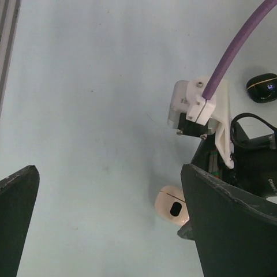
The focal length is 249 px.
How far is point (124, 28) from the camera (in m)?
0.442
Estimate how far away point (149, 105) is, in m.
0.395
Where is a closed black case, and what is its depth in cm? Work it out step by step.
Position in the image: (264, 88)
Edge pixels: (260, 75), (267, 102)
Size in the image = sqrt((267 - 260)**2 + (102 - 75)**2) = 28 px
Physical size ~ 4.3 cm
Depth = focal length * physical size / size in the image = 249 * 4.3 / 28 = 38.2 cm
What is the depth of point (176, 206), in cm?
32.4
